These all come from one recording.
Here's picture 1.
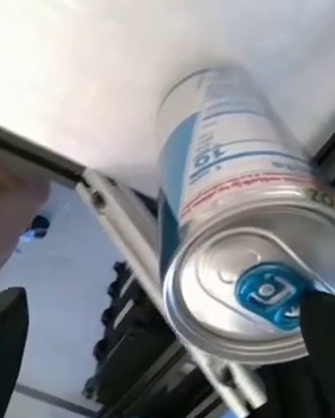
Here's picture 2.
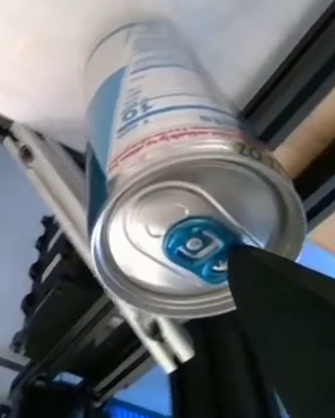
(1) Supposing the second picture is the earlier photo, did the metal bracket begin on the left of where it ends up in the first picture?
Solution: yes
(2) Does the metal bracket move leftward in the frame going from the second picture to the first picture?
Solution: no
